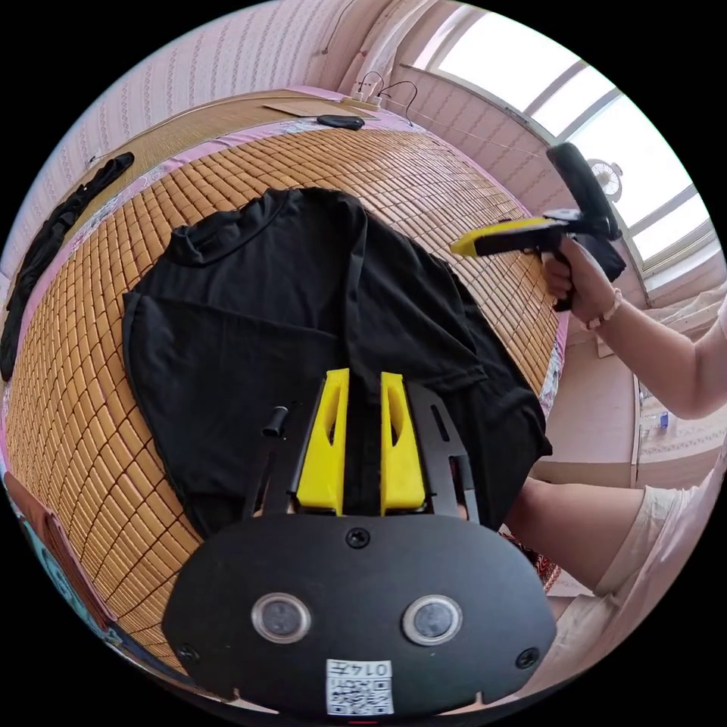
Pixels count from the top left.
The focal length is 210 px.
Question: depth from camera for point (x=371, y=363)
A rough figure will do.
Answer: ~10 inches.

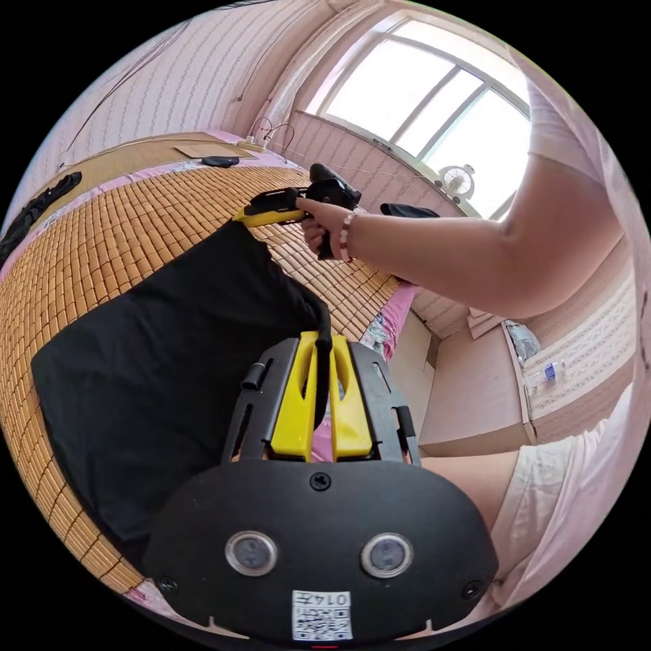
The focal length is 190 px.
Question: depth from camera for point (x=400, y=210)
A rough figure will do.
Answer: ~22 inches.

